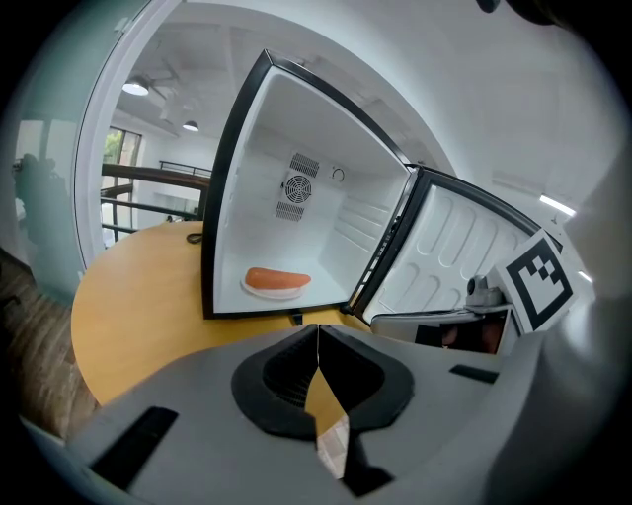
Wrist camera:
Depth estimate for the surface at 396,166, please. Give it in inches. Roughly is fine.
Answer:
12 in
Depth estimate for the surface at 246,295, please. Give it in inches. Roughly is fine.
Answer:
12 in
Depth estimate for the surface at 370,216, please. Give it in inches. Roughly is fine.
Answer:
16 in
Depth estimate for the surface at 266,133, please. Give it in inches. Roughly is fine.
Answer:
12 in
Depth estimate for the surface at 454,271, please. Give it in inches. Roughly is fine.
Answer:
11 in
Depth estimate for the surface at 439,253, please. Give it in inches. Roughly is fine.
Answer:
12 in
